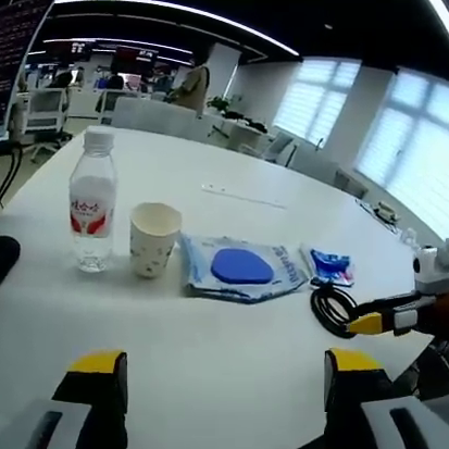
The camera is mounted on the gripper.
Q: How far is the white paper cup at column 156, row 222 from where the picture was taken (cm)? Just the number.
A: 26.3
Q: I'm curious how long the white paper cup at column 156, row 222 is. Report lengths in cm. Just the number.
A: 9.4
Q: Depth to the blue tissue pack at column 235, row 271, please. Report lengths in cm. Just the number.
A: 34.6
